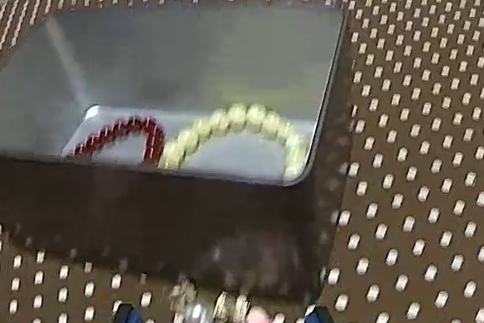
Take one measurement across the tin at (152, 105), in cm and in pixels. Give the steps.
True size ≈ 11.6 cm
Opposite edges: (122, 271), (172, 1)
Size in pixels = √((172 - 122)² + (271 - 1)²) = 275 px
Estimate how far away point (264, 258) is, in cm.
16.6
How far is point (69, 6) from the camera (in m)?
0.39
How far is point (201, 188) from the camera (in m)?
0.15
